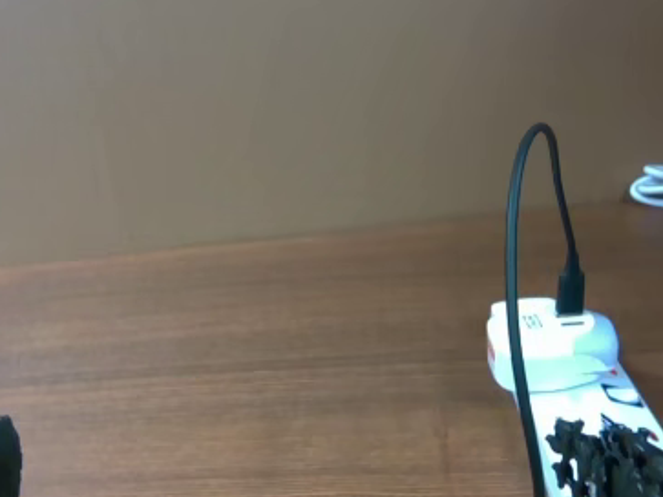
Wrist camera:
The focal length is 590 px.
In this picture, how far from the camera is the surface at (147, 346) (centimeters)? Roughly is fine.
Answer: around 48 cm
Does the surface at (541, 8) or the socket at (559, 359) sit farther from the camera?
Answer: the surface at (541, 8)
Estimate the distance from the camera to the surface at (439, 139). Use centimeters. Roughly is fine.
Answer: around 60 cm
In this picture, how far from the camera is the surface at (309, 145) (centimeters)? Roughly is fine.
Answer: around 61 cm
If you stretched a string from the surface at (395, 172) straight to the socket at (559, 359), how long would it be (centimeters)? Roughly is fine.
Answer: around 33 cm
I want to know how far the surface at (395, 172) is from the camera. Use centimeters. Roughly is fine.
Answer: around 62 cm
